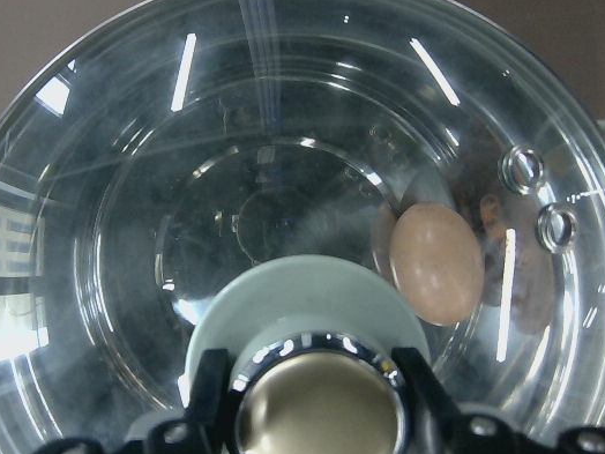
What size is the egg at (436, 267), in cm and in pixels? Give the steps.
True size ≈ 5.5 cm
Edges: (436, 203), (436, 324)
Size in pixels = 324 - 203 = 121 px
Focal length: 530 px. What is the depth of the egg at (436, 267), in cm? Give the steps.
Distance from the camera = focal length * true size / size in pixels = 530 * 5.5 / 121 = 24.1 cm
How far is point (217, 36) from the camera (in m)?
0.198
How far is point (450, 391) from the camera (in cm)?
24.1
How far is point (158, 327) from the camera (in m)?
0.259
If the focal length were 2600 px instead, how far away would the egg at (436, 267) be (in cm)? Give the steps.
Distance from the camera = focal length * true size / size in pixels = 2600 * 5.5 / 121 = 118.2 cm
